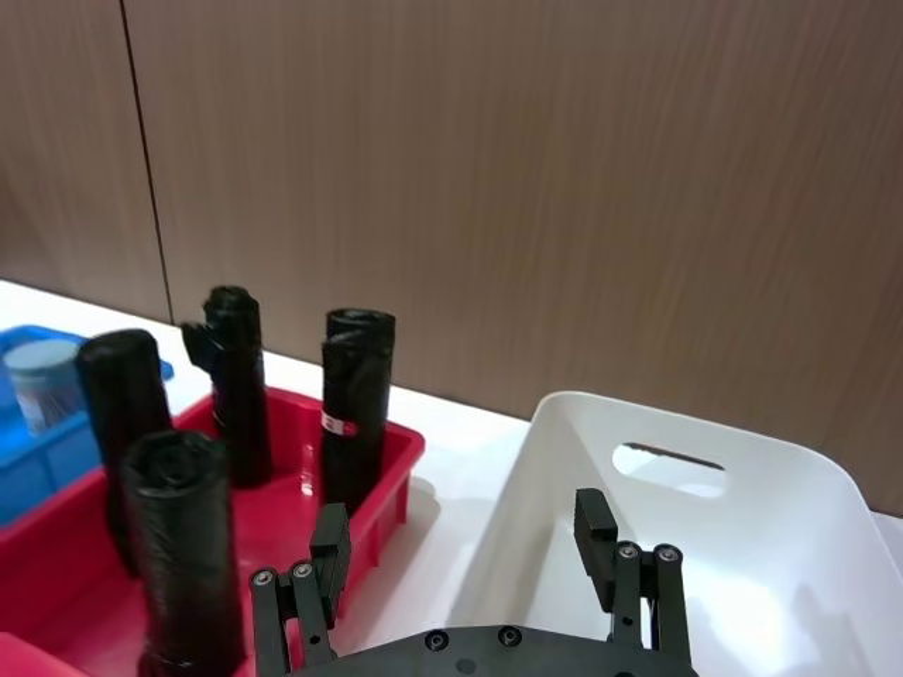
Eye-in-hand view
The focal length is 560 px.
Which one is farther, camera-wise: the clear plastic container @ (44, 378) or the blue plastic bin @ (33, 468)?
The clear plastic container.
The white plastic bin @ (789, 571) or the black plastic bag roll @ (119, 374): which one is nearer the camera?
The black plastic bag roll.
